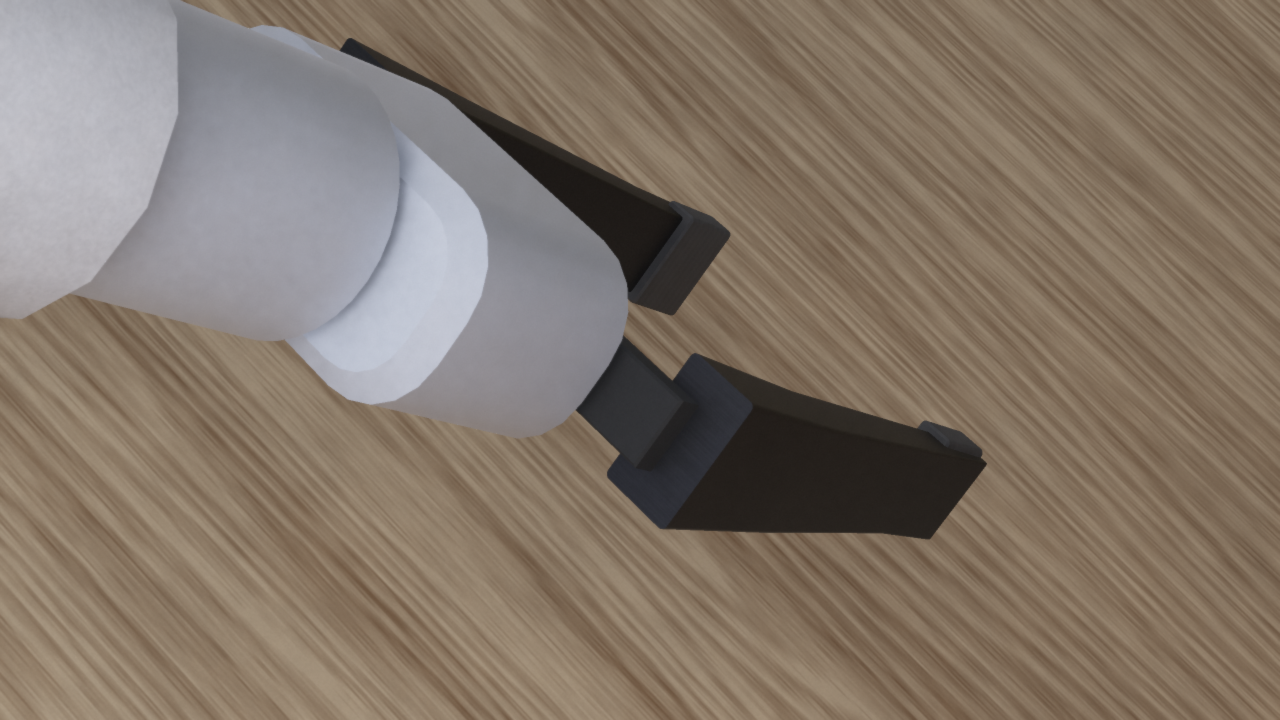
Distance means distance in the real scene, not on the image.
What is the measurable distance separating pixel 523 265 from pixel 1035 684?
295mm

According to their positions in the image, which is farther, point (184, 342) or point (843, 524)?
point (184, 342)

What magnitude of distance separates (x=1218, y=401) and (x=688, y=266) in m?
0.221

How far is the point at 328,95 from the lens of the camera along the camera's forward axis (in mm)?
366

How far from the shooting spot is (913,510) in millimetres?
494

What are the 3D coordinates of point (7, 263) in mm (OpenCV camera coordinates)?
(-81, -12, 317)

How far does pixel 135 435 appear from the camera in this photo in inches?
23.61

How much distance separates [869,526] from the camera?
1.579 ft

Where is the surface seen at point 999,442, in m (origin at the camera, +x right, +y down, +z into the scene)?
(0.098, 0.023, 0.671)

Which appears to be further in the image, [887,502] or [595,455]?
[595,455]

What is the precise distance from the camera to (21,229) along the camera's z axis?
12.33 inches

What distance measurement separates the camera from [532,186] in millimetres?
413

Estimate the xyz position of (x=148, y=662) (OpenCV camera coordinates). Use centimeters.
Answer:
(-11.4, 7.0, 56.9)

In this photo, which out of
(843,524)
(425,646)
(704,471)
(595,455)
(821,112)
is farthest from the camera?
(821,112)

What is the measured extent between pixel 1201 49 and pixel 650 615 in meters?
0.290

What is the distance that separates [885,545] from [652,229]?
14.8cm

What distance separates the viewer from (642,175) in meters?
0.687

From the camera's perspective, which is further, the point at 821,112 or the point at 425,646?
the point at 821,112

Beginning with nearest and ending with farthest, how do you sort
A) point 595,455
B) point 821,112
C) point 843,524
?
point 843,524
point 595,455
point 821,112

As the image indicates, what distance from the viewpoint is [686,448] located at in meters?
0.408

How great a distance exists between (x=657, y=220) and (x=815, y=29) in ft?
0.729

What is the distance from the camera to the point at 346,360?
1.244 feet
